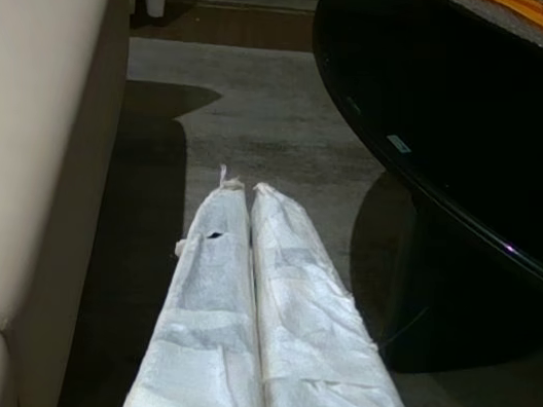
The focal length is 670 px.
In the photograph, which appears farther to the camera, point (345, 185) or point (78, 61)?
point (345, 185)

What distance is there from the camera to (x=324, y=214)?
1200 mm

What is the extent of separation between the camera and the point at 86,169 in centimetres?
69.0

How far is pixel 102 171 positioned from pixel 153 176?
39.7 cm

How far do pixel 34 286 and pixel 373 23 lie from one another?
0.515m

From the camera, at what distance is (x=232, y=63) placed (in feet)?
5.189

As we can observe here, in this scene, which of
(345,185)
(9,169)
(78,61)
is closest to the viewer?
(9,169)

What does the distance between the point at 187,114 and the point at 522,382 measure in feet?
2.636

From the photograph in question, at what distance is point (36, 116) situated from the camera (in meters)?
0.557

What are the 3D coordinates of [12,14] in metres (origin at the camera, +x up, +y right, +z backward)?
(0.197, -0.272, -0.675)

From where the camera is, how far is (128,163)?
1233 mm

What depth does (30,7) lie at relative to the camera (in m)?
0.693

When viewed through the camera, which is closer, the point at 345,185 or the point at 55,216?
the point at 55,216

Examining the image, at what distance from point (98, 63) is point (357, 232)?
0.595 m

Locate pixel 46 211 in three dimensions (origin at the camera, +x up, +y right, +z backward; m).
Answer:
(-0.006, -0.175, -0.495)

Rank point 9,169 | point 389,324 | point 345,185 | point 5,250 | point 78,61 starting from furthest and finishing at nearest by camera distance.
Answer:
point 345,185 > point 389,324 > point 78,61 > point 9,169 > point 5,250

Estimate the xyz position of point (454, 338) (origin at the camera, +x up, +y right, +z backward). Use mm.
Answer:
(-180, 235, -901)

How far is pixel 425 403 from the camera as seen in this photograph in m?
0.923

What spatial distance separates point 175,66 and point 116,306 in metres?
0.746

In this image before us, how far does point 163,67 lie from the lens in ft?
5.040

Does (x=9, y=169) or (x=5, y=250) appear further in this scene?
(x=9, y=169)

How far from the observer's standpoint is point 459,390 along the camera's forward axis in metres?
0.950

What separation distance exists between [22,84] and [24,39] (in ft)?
0.277
